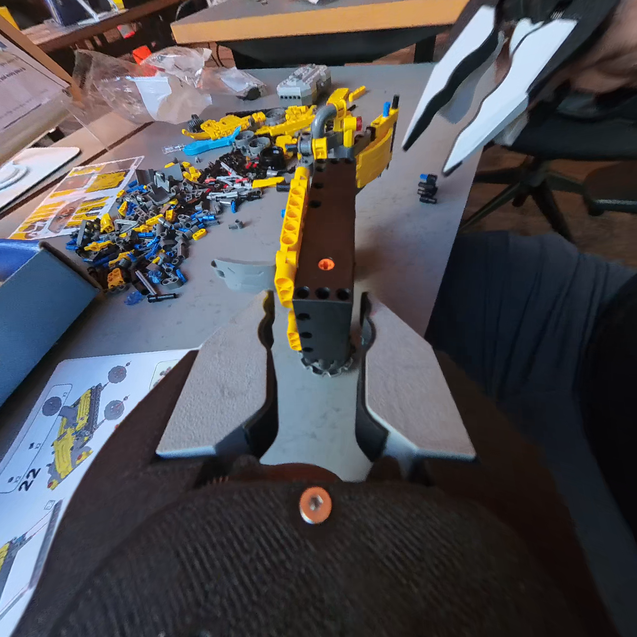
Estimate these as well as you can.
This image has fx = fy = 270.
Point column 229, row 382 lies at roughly 8.0 cm from the camera.
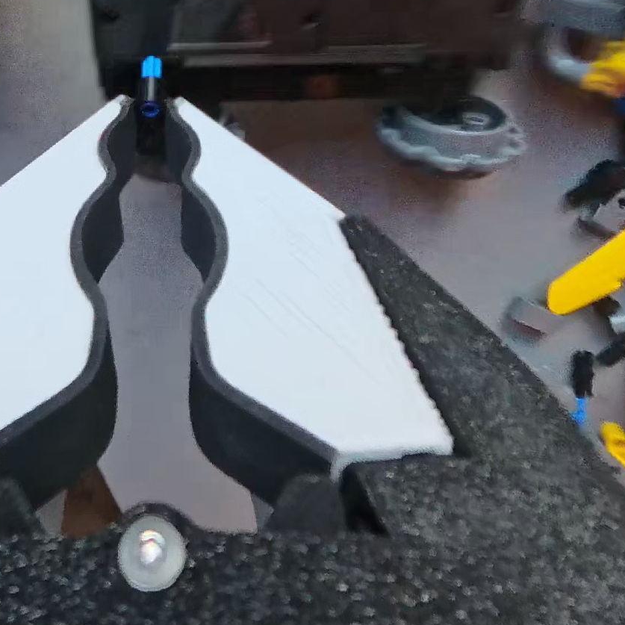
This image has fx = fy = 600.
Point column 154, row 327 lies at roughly 25.7 cm from the camera.
